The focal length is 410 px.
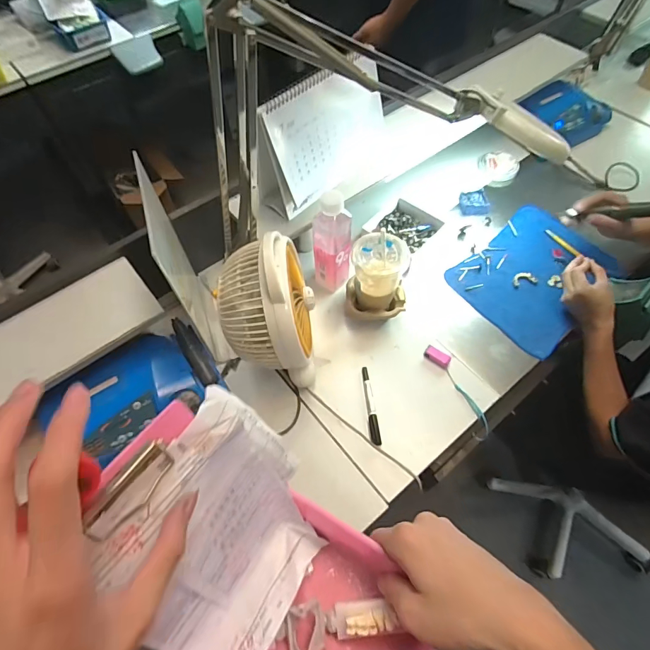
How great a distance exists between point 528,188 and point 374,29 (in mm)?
648

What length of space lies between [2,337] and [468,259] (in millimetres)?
845

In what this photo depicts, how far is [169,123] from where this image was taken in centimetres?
181.3

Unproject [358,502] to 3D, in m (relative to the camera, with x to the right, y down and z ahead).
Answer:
(0.052, 0.273, 0.622)

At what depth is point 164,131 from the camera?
183.7 centimetres

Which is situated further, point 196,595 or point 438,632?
point 196,595

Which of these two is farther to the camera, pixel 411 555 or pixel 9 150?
pixel 9 150

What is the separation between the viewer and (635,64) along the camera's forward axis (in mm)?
1277

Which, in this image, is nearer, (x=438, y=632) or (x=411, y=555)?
(x=438, y=632)

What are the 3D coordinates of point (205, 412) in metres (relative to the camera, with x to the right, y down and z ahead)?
(-0.091, 0.066, 0.307)

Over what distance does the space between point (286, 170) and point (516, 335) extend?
0.517 metres

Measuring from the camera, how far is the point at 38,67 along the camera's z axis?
1380 mm

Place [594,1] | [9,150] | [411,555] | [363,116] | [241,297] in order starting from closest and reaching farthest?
[411,555] < [241,297] < [363,116] < [594,1] < [9,150]

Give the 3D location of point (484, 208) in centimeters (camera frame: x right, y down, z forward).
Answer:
(37.0, -27.1, 94.0)

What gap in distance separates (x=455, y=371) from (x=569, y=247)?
39.5cm

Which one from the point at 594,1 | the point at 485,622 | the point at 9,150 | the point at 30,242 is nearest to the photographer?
the point at 485,622

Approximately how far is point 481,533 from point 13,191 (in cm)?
219.8

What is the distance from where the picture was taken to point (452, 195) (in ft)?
3.231

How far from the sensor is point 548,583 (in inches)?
48.68

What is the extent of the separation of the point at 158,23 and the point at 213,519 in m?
1.858

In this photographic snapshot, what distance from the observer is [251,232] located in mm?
674

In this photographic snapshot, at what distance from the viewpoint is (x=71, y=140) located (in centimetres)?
163.3

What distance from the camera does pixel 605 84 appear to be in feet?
3.889
